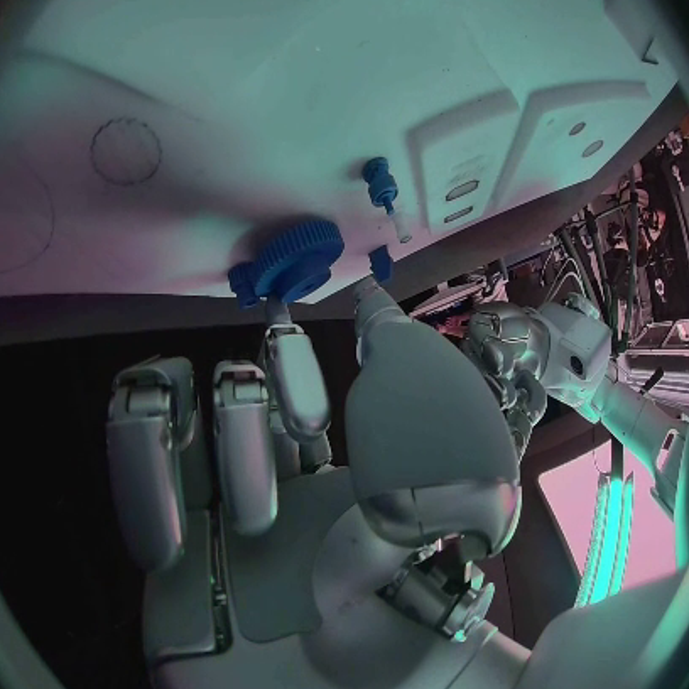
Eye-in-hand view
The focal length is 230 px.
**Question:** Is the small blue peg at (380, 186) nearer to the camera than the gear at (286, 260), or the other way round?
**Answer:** the small blue peg

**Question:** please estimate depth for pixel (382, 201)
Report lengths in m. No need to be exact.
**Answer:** approx. 0.10 m

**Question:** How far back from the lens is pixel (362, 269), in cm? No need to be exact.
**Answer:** approx. 24 cm

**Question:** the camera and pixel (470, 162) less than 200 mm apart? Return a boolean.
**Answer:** true

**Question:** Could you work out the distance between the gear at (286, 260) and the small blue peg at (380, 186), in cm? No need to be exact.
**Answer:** approx. 6 cm

